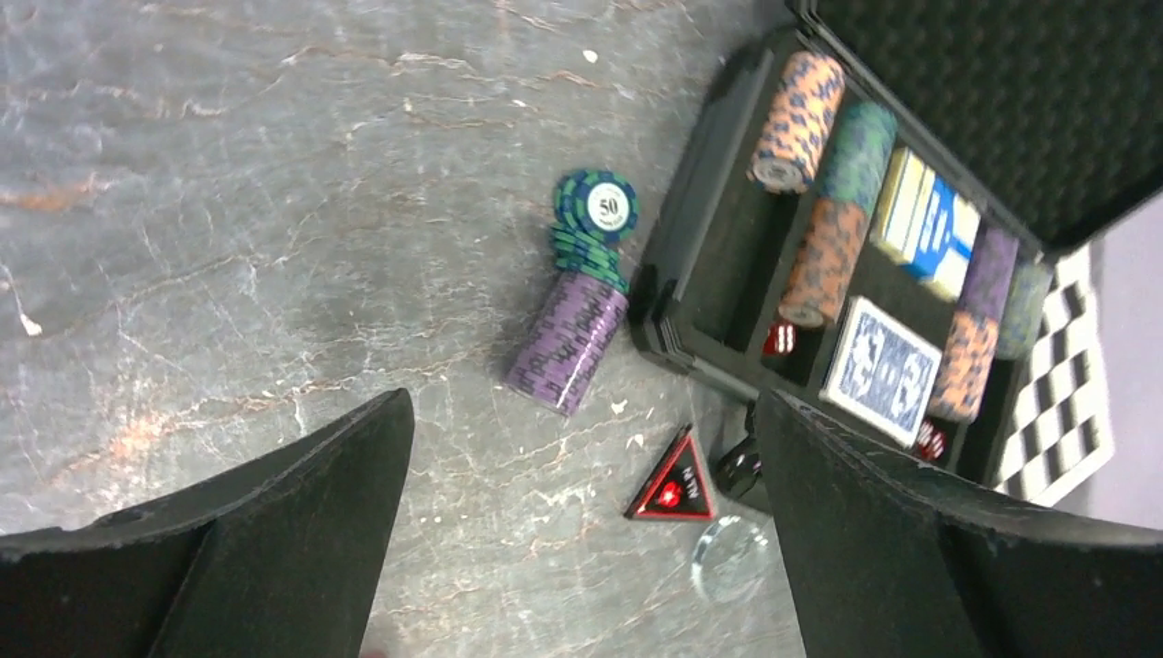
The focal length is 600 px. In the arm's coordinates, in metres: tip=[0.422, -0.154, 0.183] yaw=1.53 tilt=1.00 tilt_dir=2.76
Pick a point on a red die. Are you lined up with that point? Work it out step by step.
Red die: at (781, 335)
Spot straight below the gripper: (431, 379)
Gap right in the image: about 0.190 m
Gap up in the image: about 0.022 m
Image right, in the arm's axes = (cos(yaw), sin(yaw)) = (cos(1.53), sin(1.53)) = (0.041, 0.999)
Image up, in the arm's axes = (-sin(yaw), cos(yaw)) = (-0.999, 0.041)
Move = gap right * image right + gap up * image up = 0.190 * (0.041, 0.999) + 0.022 * (-0.999, 0.041) = (-0.014, 0.191) m
New position = tip + move = (0.422, -0.154) + (-0.014, 0.191) = (0.408, 0.037) m
Distance to move = sqrt((-0.014)^2 + 0.191^2) = 0.192 m
Lined up (within 0.02 m)? 0.192 >= 0.02, so no
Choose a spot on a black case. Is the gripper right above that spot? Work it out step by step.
Black case: at (1023, 78)
Spot straight below the gripper: (431, 379)
Gap right in the image: about 0.368 m
Gap up in the image: about 0.193 m
Image right, in the arm's axes = (cos(yaw), sin(yaw)) = (cos(1.53), sin(1.53)) = (0.041, 0.999)
Image up, in the arm's axes = (-sin(yaw), cos(yaw)) = (-0.999, 0.041)
Move = gap right * image right + gap up * image up = 0.368 * (0.041, 0.999) + 0.193 * (-0.999, 0.041) = (-0.178, 0.376) m
New position = tip + move = (0.422, -0.154) + (-0.178, 0.376) = (0.244, 0.222) m
Distance to move = sqrt((-0.178)^2 + 0.376^2) = 0.416 m
Lined up (within 0.02 m)? 0.416 >= 0.02, so no
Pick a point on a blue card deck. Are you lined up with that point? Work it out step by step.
Blue card deck: at (882, 376)
Spot straight below the gripper: (431, 379)
Gap right in the image: about 0.266 m
Gap up in the image: about -0.004 m
Image right, in the arm's axes = (cos(yaw), sin(yaw)) = (cos(1.53), sin(1.53)) = (0.041, 0.999)
Image up, in the arm's axes = (-sin(yaw), cos(yaw)) = (-0.999, 0.041)
Move = gap right * image right + gap up * image up = 0.266 * (0.041, 0.999) + (-0.004) * (-0.999, 0.041) = (0.015, 0.266) m
New position = tip + move = (0.422, -0.154) + (0.015, 0.266) = (0.437, 0.112) m
Distance to move = sqrt(0.015^2 + 0.266^2) = 0.266 m
Lined up (within 0.02 m)? 0.266 >= 0.02, so no
